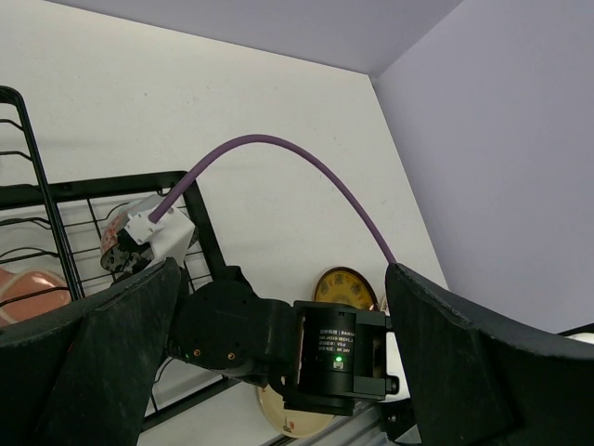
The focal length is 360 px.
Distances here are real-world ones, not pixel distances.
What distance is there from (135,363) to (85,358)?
2.8 centimetres

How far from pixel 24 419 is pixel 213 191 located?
21.21 inches

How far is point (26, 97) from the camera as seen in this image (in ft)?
1.575

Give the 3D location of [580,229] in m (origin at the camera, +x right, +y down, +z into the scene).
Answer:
(0.542, 0.007, 0.683)

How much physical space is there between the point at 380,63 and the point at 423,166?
295mm

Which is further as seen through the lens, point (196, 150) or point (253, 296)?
point (196, 150)

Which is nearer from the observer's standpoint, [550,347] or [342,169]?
[550,347]

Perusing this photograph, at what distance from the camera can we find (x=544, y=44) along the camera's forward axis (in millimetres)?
698

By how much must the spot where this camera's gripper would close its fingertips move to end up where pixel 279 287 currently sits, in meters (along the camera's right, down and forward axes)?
(-0.020, 0.084, 0.449)

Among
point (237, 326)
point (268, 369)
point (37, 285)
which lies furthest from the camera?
point (37, 285)

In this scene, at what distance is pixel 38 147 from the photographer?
468mm

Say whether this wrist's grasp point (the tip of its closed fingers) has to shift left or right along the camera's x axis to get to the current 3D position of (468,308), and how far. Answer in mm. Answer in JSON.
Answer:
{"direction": "right", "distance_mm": 51}

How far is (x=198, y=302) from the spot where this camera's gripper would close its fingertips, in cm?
10.7

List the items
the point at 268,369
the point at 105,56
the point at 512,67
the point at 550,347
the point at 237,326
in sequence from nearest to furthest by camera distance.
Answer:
the point at 550,347 → the point at 237,326 → the point at 268,369 → the point at 105,56 → the point at 512,67

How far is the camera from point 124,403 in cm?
10.3

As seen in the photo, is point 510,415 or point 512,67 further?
point 512,67

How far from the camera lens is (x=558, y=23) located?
26.68 inches

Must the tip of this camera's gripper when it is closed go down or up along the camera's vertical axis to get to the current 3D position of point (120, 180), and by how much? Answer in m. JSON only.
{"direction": "up", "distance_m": 0.074}

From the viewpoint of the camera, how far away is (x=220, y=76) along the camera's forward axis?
26.85 inches

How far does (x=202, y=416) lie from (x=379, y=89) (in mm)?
900

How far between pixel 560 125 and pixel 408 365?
2.558 ft

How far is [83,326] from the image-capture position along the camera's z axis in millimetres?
84

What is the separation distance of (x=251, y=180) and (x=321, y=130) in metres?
0.237

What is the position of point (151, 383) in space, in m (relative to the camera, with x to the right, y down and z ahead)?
(-0.049, 0.054, 0.123)

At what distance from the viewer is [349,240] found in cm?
72.4

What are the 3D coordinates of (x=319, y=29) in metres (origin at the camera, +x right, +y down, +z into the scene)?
(0.051, -0.415, 0.764)

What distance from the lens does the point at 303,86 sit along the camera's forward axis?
2.649 feet
